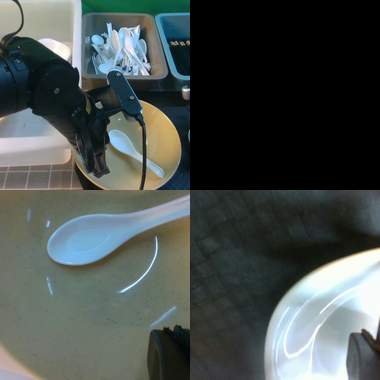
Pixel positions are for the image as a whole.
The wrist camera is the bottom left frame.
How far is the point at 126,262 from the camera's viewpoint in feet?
0.764

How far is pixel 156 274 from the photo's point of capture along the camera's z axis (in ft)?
0.755

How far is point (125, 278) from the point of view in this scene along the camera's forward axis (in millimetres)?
234

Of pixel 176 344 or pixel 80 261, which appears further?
pixel 80 261

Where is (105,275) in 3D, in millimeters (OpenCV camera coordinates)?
(11, -9, 234)

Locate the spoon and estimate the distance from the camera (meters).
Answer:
[81, 242], 0.224 meters

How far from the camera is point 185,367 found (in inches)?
3.49

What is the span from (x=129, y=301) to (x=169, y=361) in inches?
5.49

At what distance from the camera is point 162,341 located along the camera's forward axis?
10.3cm

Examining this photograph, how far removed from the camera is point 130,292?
0.233 meters

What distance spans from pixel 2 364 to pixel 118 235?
178mm

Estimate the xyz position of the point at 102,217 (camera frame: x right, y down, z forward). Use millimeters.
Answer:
(6, -61, 216)

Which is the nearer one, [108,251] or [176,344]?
[176,344]

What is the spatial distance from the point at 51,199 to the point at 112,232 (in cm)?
6.3

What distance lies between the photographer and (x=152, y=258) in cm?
23.2

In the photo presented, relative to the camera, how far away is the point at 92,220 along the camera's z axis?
0.218m

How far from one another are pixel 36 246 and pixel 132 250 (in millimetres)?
91
